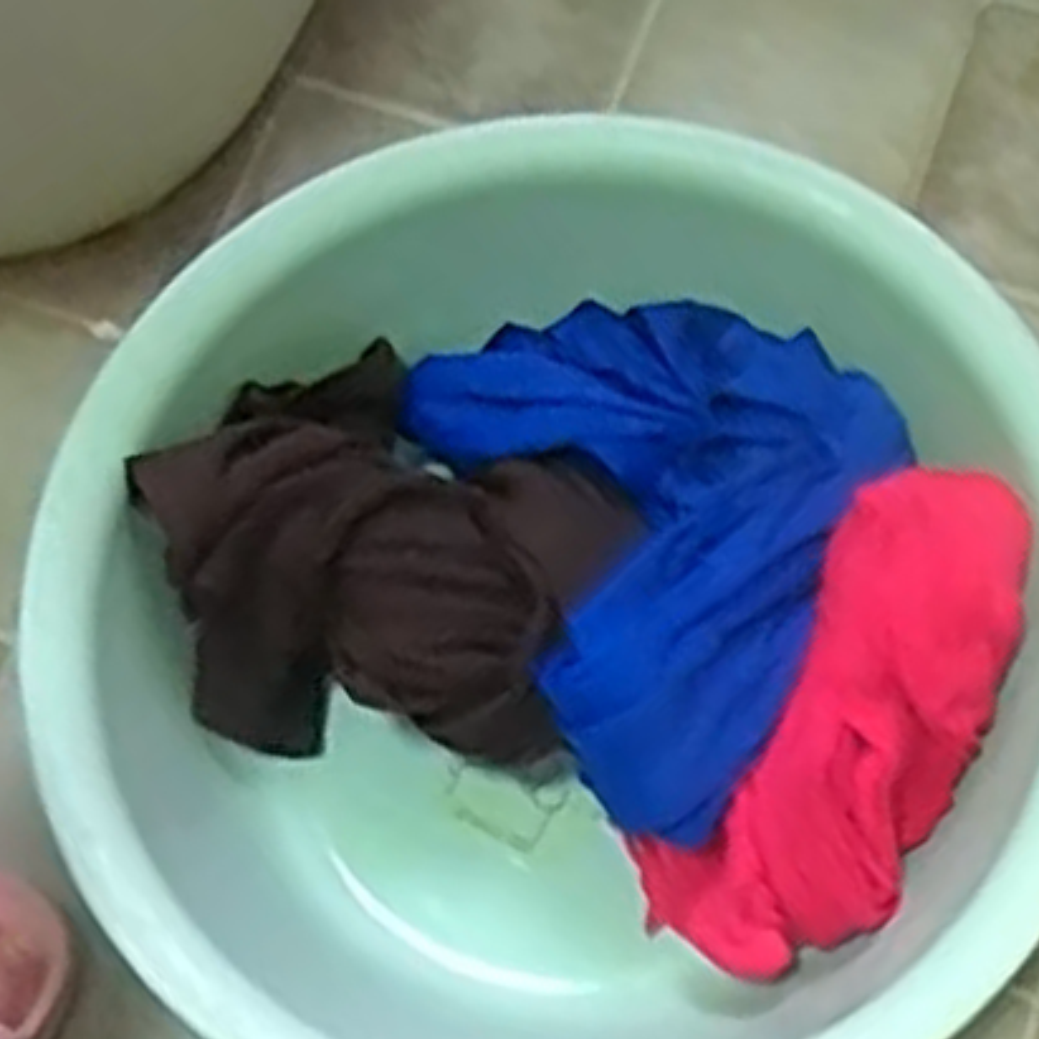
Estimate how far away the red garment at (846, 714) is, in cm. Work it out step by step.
Edges: (1013, 489), (703, 956)
True size ≈ 20.8 cm
Size in the image = √((1013 - 703)² + (956 - 489)²) = 561 px
Focal length ≈ 1770 px
Distance = focal length · true size / size in the image = 1770 · 20.8 / 561 = 65.6 cm
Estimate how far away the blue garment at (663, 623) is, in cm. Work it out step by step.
Edges: (451, 355), (699, 846)
True size ≈ 21.6 cm
Size in the image = √((699 - 451)² + (846 - 355)²) = 550 px
Distance = focal length · true size / size in the image = 1770 · 21.6 / 550 = 69.5 cm
